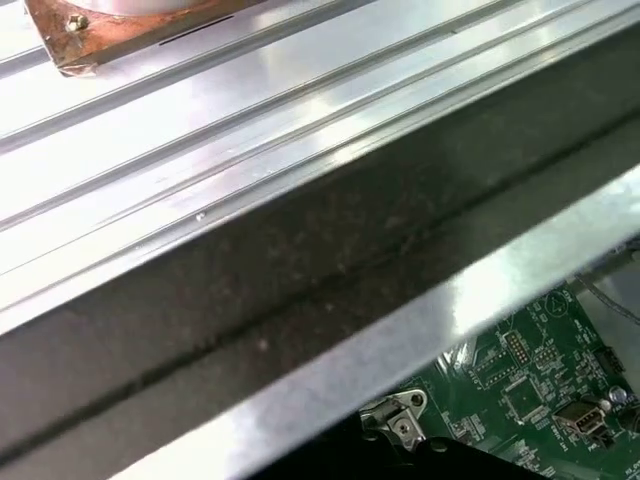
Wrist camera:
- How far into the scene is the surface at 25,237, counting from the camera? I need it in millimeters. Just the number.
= 195
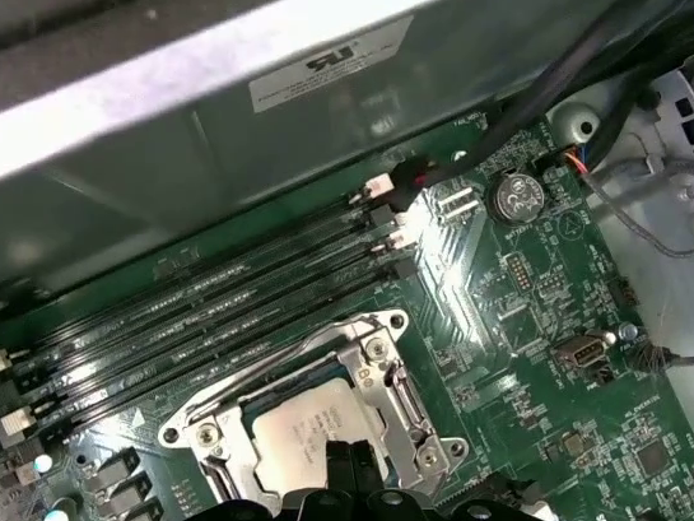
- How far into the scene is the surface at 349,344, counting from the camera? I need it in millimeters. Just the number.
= 190
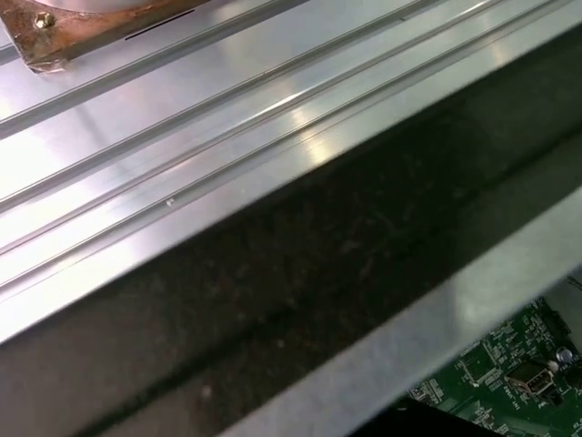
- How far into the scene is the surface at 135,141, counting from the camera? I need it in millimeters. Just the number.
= 198
